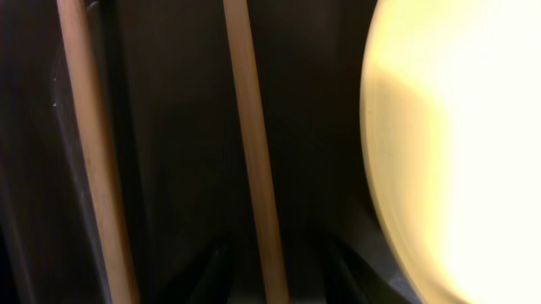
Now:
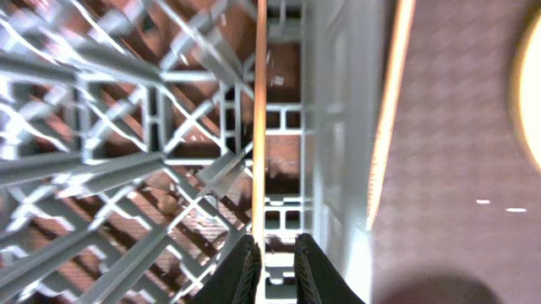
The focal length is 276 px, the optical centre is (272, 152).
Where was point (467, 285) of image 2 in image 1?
out of view
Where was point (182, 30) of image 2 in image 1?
out of view
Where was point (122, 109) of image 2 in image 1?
out of view
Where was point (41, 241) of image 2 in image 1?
out of view
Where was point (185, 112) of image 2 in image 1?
out of view
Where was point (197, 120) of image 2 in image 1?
out of view
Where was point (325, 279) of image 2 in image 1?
on the gripper
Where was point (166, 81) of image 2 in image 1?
out of view
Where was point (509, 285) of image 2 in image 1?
out of view
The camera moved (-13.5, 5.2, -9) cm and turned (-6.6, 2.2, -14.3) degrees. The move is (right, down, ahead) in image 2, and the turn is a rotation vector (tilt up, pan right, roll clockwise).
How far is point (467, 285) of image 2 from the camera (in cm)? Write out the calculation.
In image 1: out of view, so can't triangulate
Estimated depth ≈ 20.3 cm
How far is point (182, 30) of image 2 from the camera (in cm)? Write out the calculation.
In image 1: out of view, so can't triangulate
Estimated depth ≈ 17.3 cm
